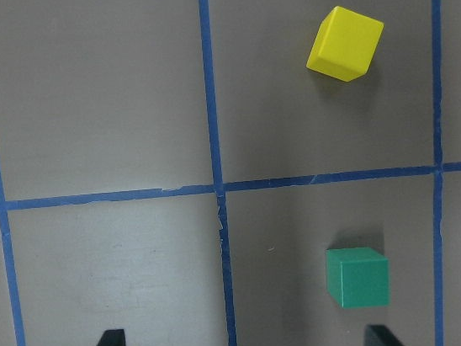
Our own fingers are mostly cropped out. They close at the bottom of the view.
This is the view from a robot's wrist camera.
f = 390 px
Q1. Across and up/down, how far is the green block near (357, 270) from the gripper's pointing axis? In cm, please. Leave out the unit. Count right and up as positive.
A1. 13.2, -4.3

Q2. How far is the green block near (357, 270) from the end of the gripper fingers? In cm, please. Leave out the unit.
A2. 26.6

